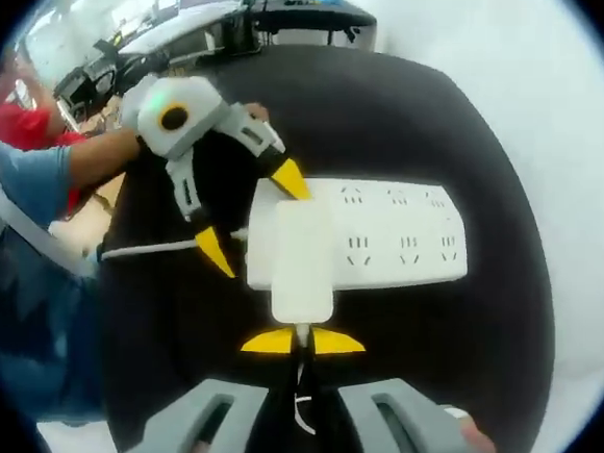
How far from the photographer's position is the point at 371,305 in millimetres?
180

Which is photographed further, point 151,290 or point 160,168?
point 160,168

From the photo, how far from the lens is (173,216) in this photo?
209mm

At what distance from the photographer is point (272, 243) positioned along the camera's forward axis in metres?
0.167

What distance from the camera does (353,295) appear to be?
183 millimetres

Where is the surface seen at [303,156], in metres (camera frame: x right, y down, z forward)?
(0.002, -0.080, 0.245)

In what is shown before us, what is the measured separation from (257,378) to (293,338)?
1.39 inches

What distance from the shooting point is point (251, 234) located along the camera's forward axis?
170mm

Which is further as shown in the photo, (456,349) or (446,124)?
(446,124)

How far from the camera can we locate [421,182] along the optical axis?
0.239 m

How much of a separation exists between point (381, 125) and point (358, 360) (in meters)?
0.299

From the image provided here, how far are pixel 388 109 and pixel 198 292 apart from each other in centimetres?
35.9

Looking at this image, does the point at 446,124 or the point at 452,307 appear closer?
the point at 452,307

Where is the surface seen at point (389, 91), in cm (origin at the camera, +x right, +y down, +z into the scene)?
(16.1, -24.9, 32.5)

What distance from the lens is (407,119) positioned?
0.290 m

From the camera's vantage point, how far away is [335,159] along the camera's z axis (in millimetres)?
245

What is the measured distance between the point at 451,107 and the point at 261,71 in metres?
0.388

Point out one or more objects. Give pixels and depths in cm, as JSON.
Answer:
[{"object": "white plug", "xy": [300, 260], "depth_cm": 11.7}, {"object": "power strip", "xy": [396, 237], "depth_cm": 17.1}]
